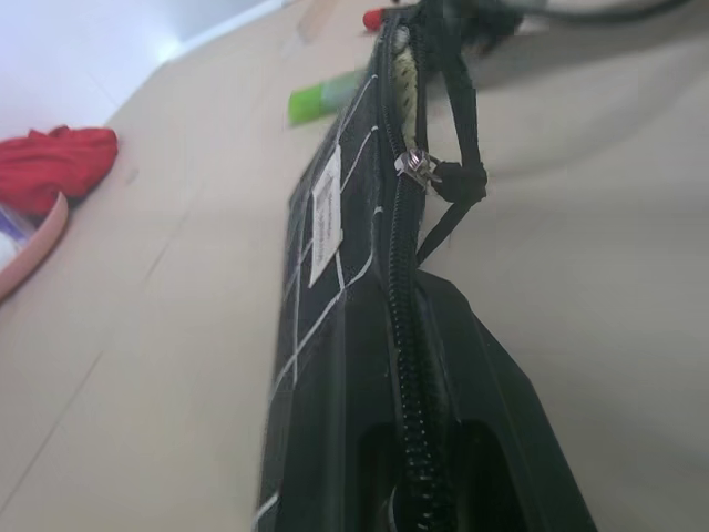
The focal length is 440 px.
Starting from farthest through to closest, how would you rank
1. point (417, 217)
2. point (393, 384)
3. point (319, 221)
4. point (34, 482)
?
point (34, 482) → point (319, 221) → point (417, 217) → point (393, 384)

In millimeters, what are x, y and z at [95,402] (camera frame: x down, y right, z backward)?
(76, -141, -237)

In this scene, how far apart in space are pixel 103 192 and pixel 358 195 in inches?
17.52

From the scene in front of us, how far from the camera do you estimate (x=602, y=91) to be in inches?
8.24

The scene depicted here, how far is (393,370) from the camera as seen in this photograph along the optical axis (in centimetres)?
6.5

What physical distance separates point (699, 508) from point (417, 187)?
0.10m

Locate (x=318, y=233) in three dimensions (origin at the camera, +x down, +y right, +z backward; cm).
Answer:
(-1.1, -1.3, -15.7)

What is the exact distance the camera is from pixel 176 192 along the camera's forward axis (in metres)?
0.38

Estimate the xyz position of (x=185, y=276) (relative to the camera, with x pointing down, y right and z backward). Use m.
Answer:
(0.008, -0.107, -0.280)

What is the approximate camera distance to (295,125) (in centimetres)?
34.8

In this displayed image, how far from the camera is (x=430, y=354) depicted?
6.6 cm

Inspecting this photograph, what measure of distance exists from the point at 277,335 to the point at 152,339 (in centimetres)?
9.2

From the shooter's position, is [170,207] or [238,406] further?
[170,207]

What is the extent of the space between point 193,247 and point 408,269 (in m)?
0.25

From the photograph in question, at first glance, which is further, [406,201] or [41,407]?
[41,407]

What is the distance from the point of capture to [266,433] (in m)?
0.17

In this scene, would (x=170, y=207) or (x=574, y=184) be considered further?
(x=170, y=207)

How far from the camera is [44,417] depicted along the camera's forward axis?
249mm

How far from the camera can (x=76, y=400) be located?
0.25m

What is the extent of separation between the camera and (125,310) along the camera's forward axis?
28.7 cm

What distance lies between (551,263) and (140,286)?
0.26 metres

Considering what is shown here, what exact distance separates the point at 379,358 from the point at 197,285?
22.4cm

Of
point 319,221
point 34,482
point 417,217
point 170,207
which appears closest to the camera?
point 417,217
